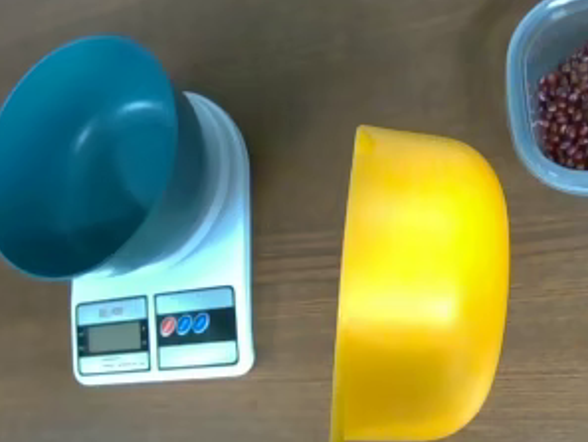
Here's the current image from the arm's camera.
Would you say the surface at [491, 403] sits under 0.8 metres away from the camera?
Yep

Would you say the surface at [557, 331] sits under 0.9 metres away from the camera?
Yep

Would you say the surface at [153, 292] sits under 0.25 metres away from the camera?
Nope

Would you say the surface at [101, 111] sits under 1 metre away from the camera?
Yep

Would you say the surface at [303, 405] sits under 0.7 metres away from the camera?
Yep

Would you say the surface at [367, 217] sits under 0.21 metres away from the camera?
Yep

